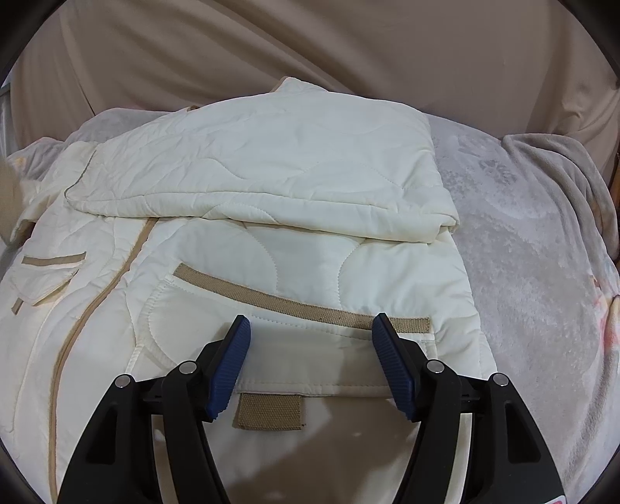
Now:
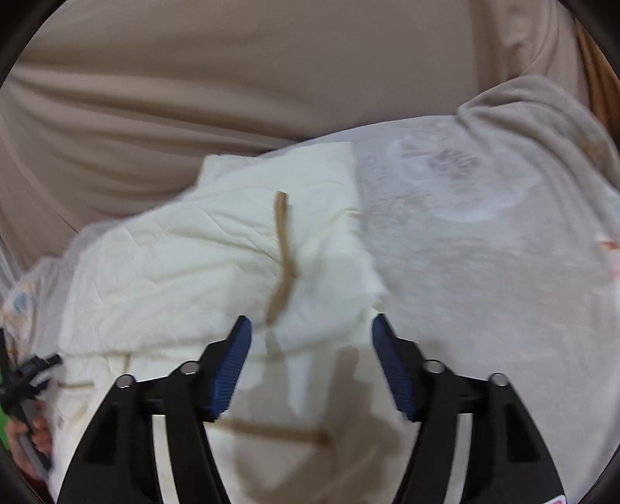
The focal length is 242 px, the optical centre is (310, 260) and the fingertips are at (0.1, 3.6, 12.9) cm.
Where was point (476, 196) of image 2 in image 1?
[512, 200]
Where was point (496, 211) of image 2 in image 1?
[524, 216]
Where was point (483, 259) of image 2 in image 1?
[514, 241]
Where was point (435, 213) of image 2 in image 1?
[484, 196]
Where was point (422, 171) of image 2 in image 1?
[474, 166]
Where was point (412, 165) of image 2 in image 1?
[466, 158]
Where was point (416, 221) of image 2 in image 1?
[472, 195]
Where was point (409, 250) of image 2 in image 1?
[468, 211]
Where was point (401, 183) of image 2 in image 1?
[458, 166]
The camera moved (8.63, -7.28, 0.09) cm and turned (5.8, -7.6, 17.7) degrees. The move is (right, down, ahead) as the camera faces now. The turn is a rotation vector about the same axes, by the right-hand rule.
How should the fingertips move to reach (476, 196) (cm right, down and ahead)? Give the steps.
In image 1: (512, 200)
Lens distortion: too large to triangulate
Estimated depth ≈ 20.2 cm
Right of the camera ≈ 17.3 cm
Down from the camera ≈ -6.7 cm
From the fingertips = (right, down, depth) - fingertips = (17.3, -6.7, 20.2) - (0.1, 3.6, 12.9) = (17.2, -10.3, 7.3) cm
Would closing now pinch that exact spot? no
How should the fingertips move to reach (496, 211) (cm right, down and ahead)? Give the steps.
In image 1: (524, 216)
Lens distortion: too large to triangulate
Estimated depth ≈ 18.5 cm
Right of the camera ≈ 18.5 cm
Down from the camera ≈ -4.9 cm
From the fingertips = (right, down, depth) - fingertips = (18.5, -4.9, 18.5) - (0.1, 3.6, 12.9) = (18.4, -8.5, 5.6) cm
Would closing now pinch that exact spot? no
